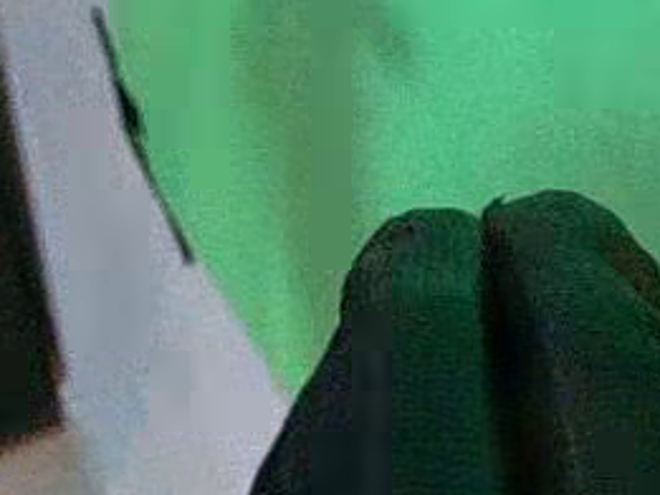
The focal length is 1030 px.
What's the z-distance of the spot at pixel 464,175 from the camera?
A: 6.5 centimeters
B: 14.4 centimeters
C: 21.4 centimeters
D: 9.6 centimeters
C
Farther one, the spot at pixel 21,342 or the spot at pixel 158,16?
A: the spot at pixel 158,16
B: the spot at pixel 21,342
B
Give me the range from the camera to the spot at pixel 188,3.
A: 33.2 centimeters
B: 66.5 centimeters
A
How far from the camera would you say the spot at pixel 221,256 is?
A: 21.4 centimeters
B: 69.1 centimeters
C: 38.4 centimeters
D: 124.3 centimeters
C
